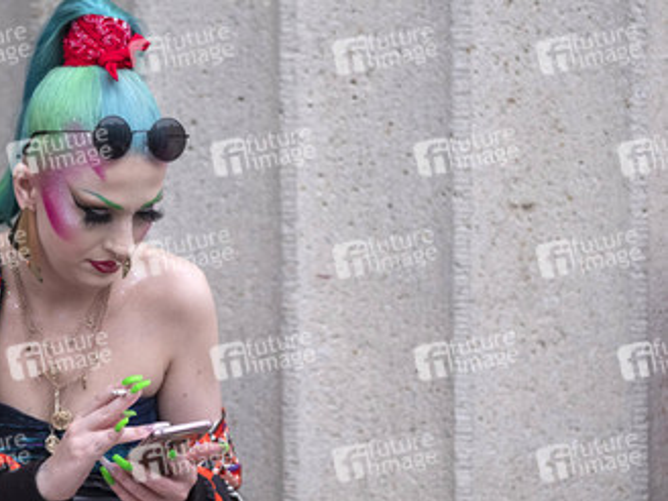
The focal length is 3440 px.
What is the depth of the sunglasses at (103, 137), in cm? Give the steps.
Opposite edges: (30, 137), (188, 140)
Physical span across the line of sight ≈ 18.6 cm
Span in pixels = √((188 - 30)² + (140 - 137)²) = 158 px
Depth = focal length · physical span / span in pixels = 3440 · 18.6 / 158 = 405.0 cm
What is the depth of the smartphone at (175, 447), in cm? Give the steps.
Opposite edges: (141, 481), (202, 420)
Physical span across the line of sight ≈ 9.9 cm
Span in pixels = √((202 - 141)² + (481 - 420)²) = 86 px
Depth = focal length · physical span / span in pixels = 3440 · 9.9 / 86 = 396.0 cm
